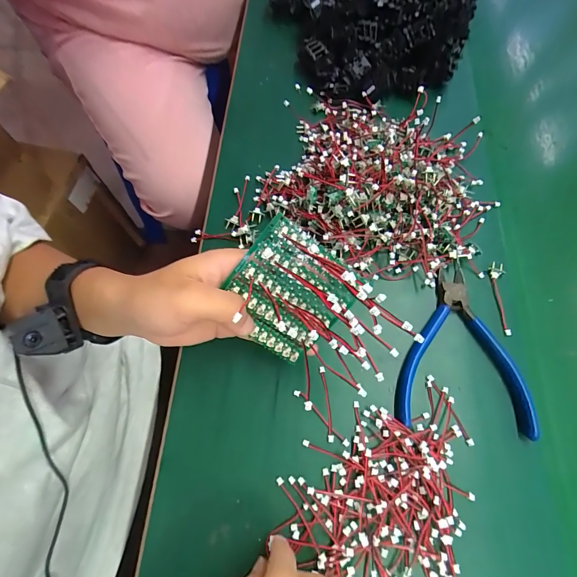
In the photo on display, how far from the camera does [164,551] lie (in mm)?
233

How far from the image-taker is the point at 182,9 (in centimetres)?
55.5

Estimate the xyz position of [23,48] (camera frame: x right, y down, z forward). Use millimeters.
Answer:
(-749, -679, 930)

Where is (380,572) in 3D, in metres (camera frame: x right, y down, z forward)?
(0.062, 0.192, 0.223)

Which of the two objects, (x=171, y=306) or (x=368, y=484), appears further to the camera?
(x=368, y=484)

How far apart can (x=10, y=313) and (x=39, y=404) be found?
8.9 centimetres

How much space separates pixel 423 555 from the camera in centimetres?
22.4

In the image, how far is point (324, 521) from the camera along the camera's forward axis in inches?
9.24

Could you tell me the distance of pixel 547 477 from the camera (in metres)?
0.261

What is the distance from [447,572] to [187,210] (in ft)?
1.764

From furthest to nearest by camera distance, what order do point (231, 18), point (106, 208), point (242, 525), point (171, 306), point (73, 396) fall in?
point (106, 208) > point (231, 18) > point (73, 396) > point (242, 525) > point (171, 306)

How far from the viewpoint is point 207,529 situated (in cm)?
23.7

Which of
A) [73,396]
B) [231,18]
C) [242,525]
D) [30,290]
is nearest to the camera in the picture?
[242,525]

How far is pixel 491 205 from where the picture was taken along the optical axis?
0.334 metres

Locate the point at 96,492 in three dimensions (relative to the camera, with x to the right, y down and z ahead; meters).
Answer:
(-0.207, 0.220, 0.355)

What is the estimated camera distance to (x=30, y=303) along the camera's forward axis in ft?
0.988

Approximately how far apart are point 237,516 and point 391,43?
47.7cm

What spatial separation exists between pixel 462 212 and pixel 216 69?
21.04 inches

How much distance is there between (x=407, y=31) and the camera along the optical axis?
36.7 centimetres

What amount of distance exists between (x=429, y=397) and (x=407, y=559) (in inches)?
4.40

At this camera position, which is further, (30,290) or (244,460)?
(30,290)

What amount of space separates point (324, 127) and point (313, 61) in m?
0.094

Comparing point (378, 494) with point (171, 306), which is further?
point (378, 494)
